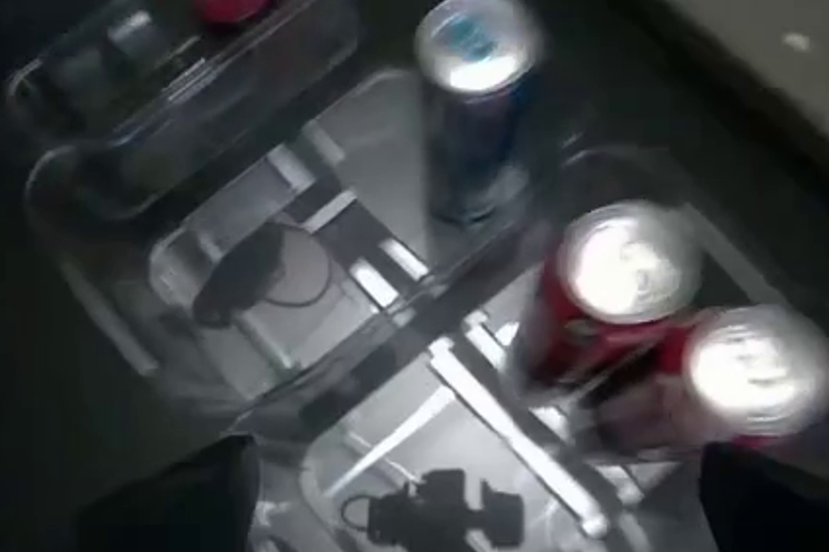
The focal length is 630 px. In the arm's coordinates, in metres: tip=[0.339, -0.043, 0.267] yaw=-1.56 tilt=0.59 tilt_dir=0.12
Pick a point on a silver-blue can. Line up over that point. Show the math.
Silver-blue can: pixel (476, 92)
Where the gripper would land: (470, 486)
Gap right in the image: about 0.005 m
Gap up in the image: about 0.167 m
Image right, in the arm's axes = (cos(yaw), sin(yaw)) = (cos(-1.56), sin(-1.56)) = (0.011, -1.000)
Image up, in the arm's axes = (-sin(yaw), cos(yaw)) = (1.000, 0.011)
Move = gap right * image right + gap up * image up = 0.005 * (0.011, -1.000) + 0.167 * (1.000, 0.011) = (0.167, -0.003) m
Goal = tip + move = (0.339, -0.043) + (0.167, -0.003) = (0.506, -0.046) m
Distance to move = sqrt(0.167^2 + (-0.003)^2) = 0.167 m
Lined up before moving (within 0.02 m)? 0.167 >= 0.02, so no
